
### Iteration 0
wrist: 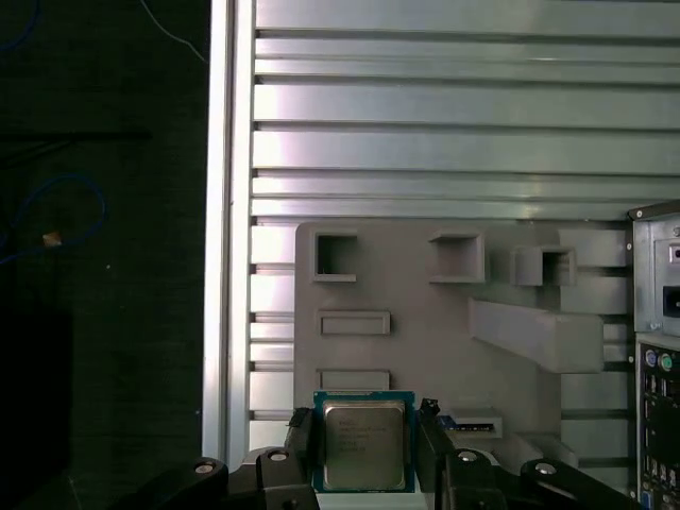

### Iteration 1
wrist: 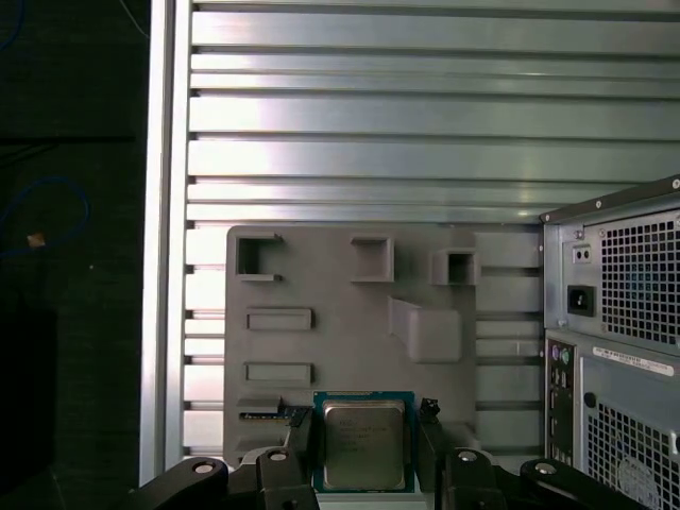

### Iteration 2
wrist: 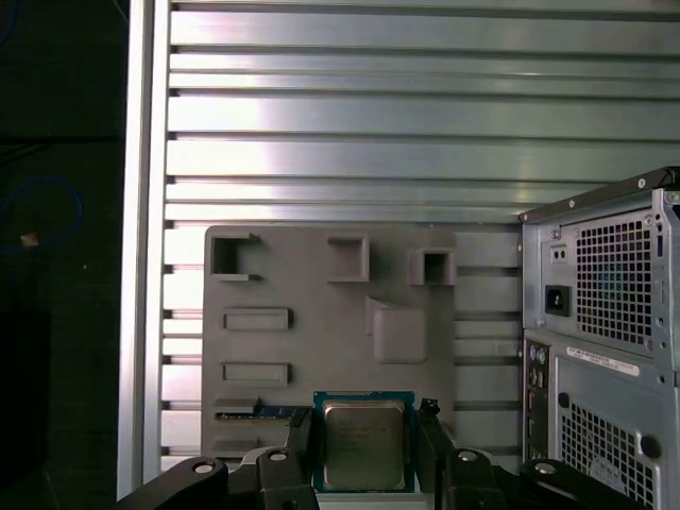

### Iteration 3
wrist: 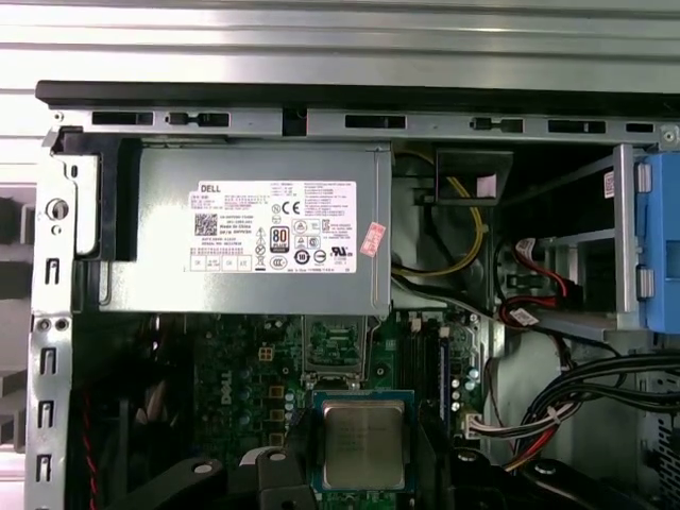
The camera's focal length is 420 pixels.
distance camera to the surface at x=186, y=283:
0.193m
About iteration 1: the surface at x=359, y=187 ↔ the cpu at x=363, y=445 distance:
0.265m
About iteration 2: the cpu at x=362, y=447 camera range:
0.149m
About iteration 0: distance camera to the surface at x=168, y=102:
1.216m
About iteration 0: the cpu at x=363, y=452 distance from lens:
0.150m
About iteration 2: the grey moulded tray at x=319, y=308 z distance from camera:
0.366m
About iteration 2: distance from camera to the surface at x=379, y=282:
0.368m
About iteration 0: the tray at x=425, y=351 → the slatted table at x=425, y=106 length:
0.204m
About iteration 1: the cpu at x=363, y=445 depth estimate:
0.150m
